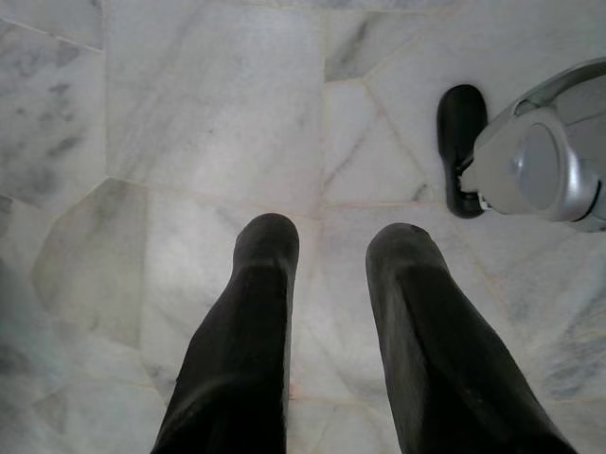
Let me know the depth of the point at (513,113). Answer in mm.
291 mm.

closer one? the point at (247,130) / the point at (574,108)
The point at (574,108).

Q: distance between the point at (552,354) and the point at (513,113)? Answer in mm.
519 mm.

what depth is the point at (470,116) at
Answer in mm.
552 mm.

